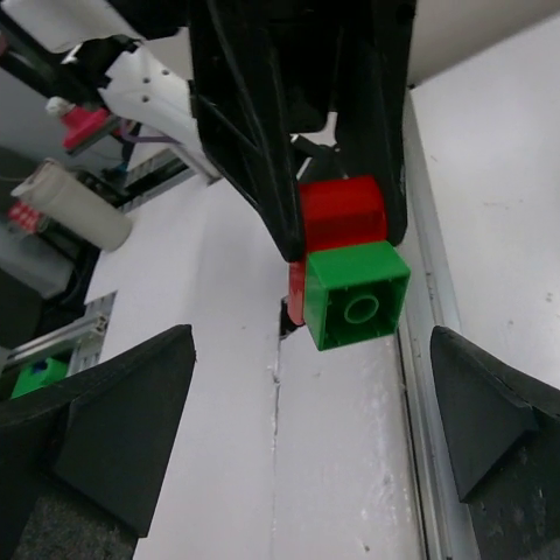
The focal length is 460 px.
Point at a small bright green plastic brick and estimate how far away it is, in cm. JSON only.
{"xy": [356, 282], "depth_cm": 14.7}
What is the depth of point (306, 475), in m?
0.447
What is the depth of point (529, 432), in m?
0.076
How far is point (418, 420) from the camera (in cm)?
42.5
